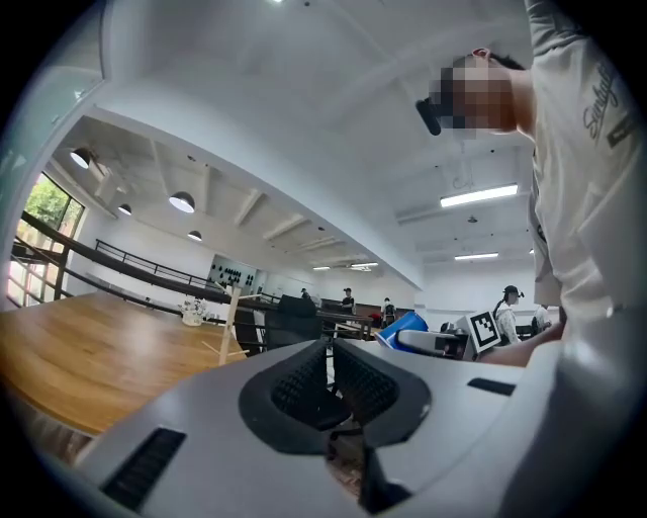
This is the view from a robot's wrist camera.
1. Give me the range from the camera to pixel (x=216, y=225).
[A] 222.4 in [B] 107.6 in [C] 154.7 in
A
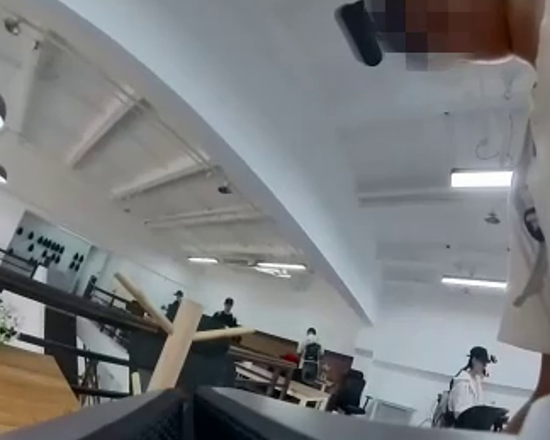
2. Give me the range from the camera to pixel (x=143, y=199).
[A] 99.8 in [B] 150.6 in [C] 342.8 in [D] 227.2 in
D
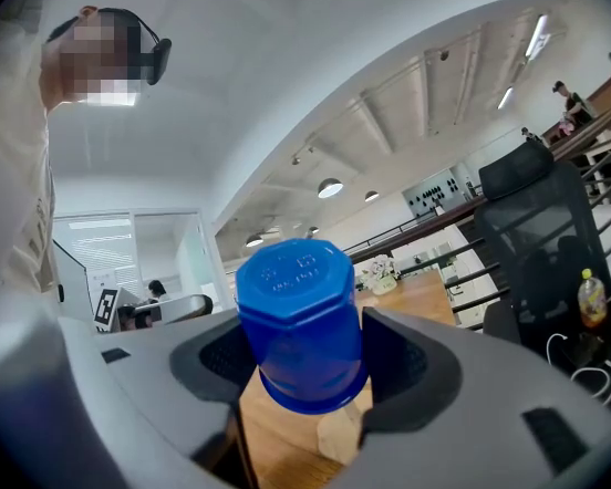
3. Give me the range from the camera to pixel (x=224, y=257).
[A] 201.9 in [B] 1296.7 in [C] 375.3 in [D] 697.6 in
A
